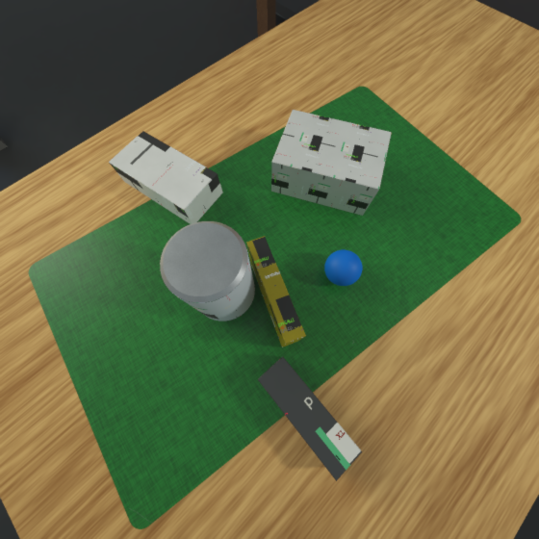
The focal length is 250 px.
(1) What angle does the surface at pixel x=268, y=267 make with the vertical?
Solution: Roughly 90 degrees
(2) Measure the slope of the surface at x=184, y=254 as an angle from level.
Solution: Roughly 0 degrees
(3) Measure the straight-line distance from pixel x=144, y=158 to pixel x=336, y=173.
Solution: Roughly 24.7 cm
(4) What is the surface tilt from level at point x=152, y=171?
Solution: Roughly 0 degrees
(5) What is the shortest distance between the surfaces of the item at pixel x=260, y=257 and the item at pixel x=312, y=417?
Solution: Roughly 1.0 cm
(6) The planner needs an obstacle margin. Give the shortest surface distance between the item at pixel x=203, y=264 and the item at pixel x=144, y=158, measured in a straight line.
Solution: Roughly 6.6 cm
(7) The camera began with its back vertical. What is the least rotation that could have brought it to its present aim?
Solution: Roughly 70 degrees
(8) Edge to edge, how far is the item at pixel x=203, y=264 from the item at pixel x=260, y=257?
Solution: Roughly 0.4 cm
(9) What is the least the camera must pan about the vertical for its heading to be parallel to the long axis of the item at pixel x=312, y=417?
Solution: Roughly 40 degrees
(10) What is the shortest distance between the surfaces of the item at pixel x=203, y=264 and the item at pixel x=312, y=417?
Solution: Roughly 6.6 cm
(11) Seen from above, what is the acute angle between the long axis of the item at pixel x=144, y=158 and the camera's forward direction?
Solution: Roughly 55 degrees
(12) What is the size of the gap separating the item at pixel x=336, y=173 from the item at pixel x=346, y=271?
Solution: Roughly 7.1 cm
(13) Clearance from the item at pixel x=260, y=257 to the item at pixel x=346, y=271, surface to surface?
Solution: Roughly 5.9 cm
